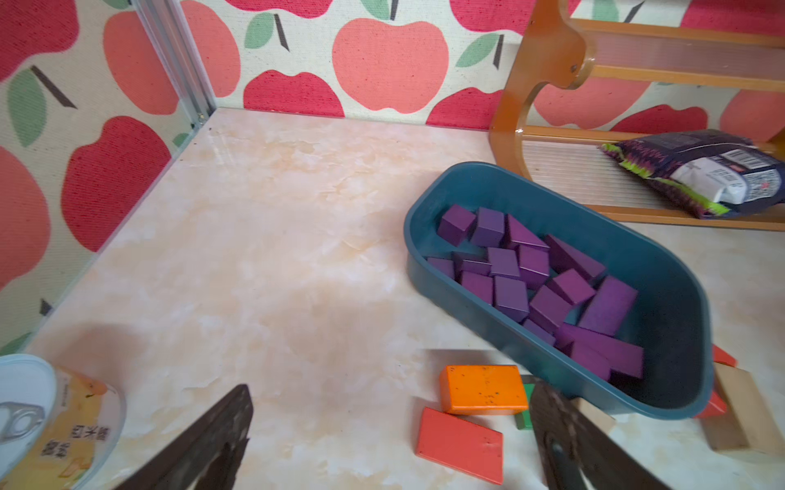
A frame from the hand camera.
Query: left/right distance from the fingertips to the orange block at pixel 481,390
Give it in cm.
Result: 7.0 right
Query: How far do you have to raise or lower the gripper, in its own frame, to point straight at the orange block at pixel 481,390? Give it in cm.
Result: 10.2 down
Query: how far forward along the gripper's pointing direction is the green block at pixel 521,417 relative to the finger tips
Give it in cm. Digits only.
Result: 7.0
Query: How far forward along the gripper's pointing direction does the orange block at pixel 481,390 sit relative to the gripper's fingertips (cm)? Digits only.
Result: 7.5
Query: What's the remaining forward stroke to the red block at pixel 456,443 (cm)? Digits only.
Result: 5.2
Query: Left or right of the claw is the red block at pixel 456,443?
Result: right
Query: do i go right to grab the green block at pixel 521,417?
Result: yes
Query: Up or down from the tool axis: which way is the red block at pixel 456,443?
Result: down
